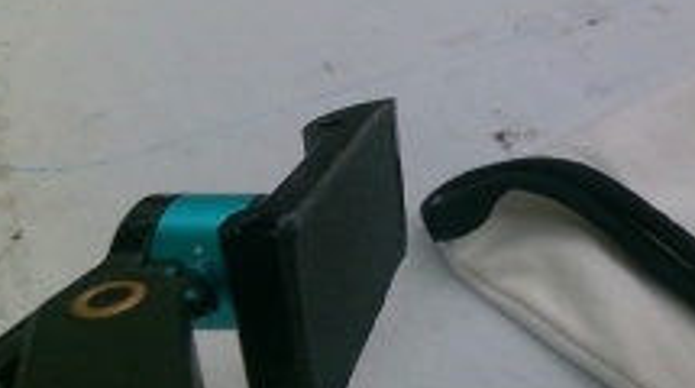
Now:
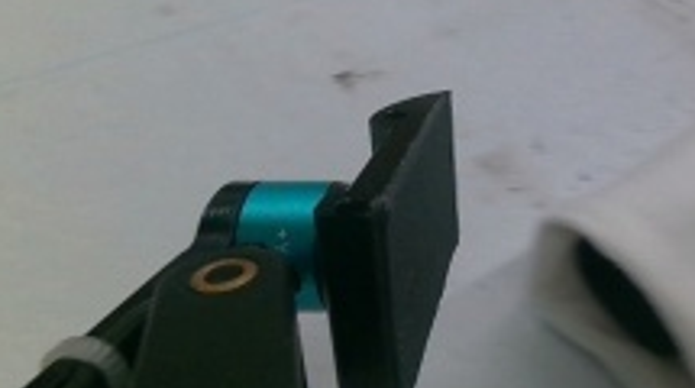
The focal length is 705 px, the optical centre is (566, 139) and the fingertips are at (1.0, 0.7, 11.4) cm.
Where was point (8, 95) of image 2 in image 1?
[188, 150]
